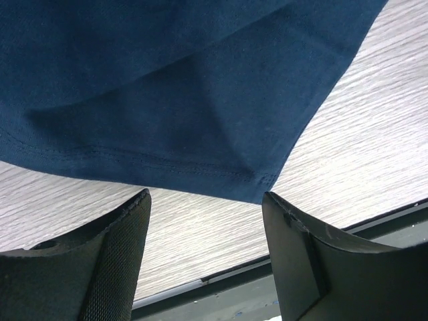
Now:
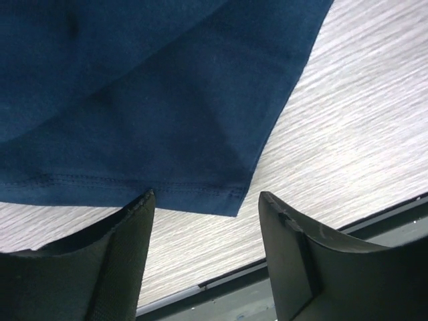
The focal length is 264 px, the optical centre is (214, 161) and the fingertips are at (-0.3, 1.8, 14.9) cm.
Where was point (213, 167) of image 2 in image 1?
[250, 151]
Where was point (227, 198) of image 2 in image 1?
[257, 185]
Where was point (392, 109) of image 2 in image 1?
[415, 114]
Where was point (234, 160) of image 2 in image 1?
[271, 146]
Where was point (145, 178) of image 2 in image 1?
[184, 159]
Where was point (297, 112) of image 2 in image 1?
[334, 108]
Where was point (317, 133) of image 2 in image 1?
[347, 131]
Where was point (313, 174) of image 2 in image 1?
[335, 170]
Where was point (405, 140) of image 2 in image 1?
[420, 145]
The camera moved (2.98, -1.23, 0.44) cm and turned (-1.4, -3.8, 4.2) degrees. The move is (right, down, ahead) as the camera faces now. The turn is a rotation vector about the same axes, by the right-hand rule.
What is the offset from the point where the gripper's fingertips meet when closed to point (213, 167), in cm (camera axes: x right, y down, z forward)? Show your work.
In image 1: (250, 151)
Lens distortion: small
Corrected for the turn = (250, 151) rotated by (1.4, 3.8, -4.2) degrees = (267, 141)
Disparity in x = 267 - 213 = 54 px
Pixels from centre = 267 - 214 = 53 px
Depth = (focal length * move right - pixels from centre * move ahead) / disparity = (264 * 2.98 - 53 * 0.44) / 54 = (786.72 - 23.32) / 54 = 763.4 / 54 = 14.1 cm
Right of the camera = (x - centre x) * depth / focal length = (213 - 214) * 14.1 / 264 = -0.1 cm
Down from the camera = (y - centre y) * depth / focal length = (167 - 161) * 14.1 / 264 = 0.3 cm
Offset = (right, down, depth) - fingertips = (-0.1, 0.3, 14.1) - (-0.3, 1.8, 14.9) = (0.2, -1.5, -0.8) cm
Between the fingers? maybe
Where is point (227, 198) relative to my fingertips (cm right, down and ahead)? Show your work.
In image 1: (257, 185)
Lens distortion: small
Corrected for the turn = (257, 185) rotated by (1.4, 3.8, -4.2) degrees = (277, 175)
Disparity in x = 277 - 227 = 50 px
Pixels from centre = 277 - 214 = 63 px
Depth = (focal length * move right - pixels from centre * move ahead) / disparity = (264 * 2.98 - 63 * 0.44) / 50 = (786.72 - 27.72) / 50 = 759 / 50 = 15.2 cm
Right of the camera = (x - centre x) * depth / focal length = (227 - 214) * 15.2 / 264 = 0.7 cm
Down from the camera = (y - centre y) * depth / focal length = (198 - 161) * 15.2 / 264 = 2.1 cm
Offset = (right, down, depth) - fingertips = (0.7, 2.1, 15.2) - (-0.3, 1.8, 14.9) = (1.0, 0.3, 0.3) cm
Between the fingers? yes
